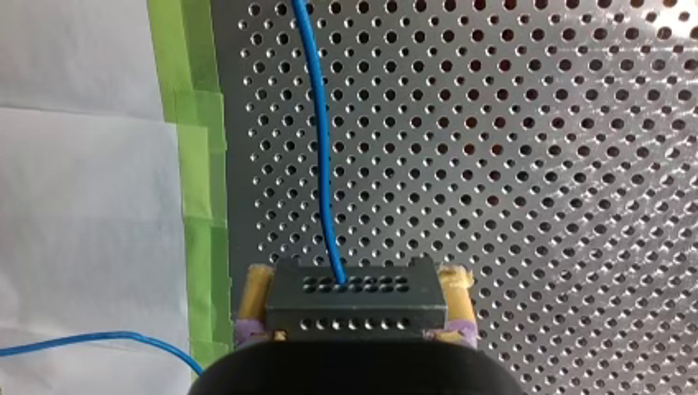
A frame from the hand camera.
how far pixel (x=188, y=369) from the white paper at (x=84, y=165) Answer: 0.218m
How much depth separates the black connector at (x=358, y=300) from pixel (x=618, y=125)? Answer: 0.241m
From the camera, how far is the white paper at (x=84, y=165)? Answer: 0.440m
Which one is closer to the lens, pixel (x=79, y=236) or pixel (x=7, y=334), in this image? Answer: pixel (x=79, y=236)
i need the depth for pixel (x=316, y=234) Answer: 0.419m
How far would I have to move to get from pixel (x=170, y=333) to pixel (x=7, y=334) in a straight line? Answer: 0.219m
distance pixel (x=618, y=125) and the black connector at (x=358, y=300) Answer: 0.316m
